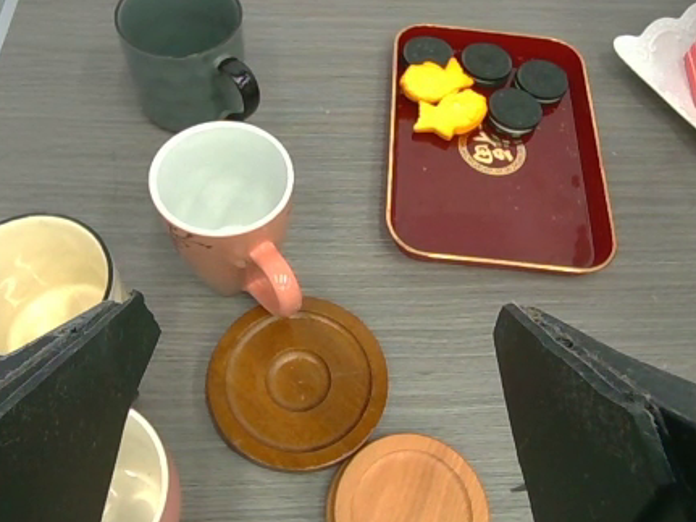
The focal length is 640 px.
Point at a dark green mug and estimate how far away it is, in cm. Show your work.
Position in the image: (178, 21)
Edge pixels: (128, 63), (240, 39)
Apparent span = √((240 − 128)² + (63 − 39)²) = 115 px
Real span ≈ 8.1 cm
Distance = focal length × real span / apparent span = 640 × 8.1 / 115 = 45.1 cm
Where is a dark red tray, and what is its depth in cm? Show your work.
Position in the image: (486, 199)
Edge pixels: (389, 143), (600, 153)
Apparent span = √((600 − 389)² + (153 − 143)²) = 211 px
Real span ≈ 16.9 cm
Distance = focal length × real span / apparent span = 640 × 16.9 / 211 = 51.3 cm
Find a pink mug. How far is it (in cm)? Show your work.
Position in the image: (222, 178)
Edge pixels: (217, 121), (228, 292)
Apparent span = √((228 − 217)² + (292 − 121)²) = 171 px
Real span ≈ 10.9 cm
Distance = focal length × real span / apparent span = 640 × 10.9 / 171 = 40.8 cm
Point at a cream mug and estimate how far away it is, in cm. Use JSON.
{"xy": [31, 272], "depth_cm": 37.9}
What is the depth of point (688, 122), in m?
0.523
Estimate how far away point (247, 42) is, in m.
0.560
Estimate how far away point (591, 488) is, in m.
0.099
